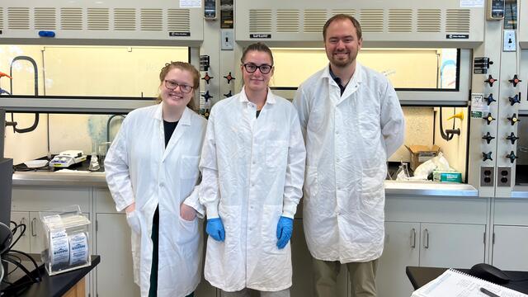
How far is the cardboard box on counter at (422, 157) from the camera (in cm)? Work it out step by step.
Endpoints: (405, 147), (439, 147)
Actual size ≈ 23.4 cm
Apparent size = 439 - 405 = 34 px
Focal length ≈ 390 px
Distance from the camera = focal length * actual size / apparent size = 390 * 23.4 / 34 = 268.4 cm
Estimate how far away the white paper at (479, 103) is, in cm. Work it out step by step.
Endpoints: (481, 93), (481, 112)
Actual size ≈ 11.0 cm
Apparent size = 112 - 93 = 19 px
Distance from the camera = focal length * actual size / apparent size = 390 * 11.0 / 19 = 225.8 cm
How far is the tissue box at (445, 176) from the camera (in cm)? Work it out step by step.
Endpoints: (432, 175), (462, 177)
Actual size ≈ 18.7 cm
Apparent size = sqrt((462 - 432)^2 + (177 - 175)^2) = 30 px
Distance from the camera = focal length * actual size / apparent size = 390 * 18.7 / 30 = 243.1 cm
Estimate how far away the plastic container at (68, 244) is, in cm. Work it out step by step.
Endpoints: (66, 207), (66, 272)
Actual size ≈ 20.4 cm
Apparent size = 272 - 207 = 65 px
Distance from the camera = focal length * actual size / apparent size = 390 * 20.4 / 65 = 122.4 cm
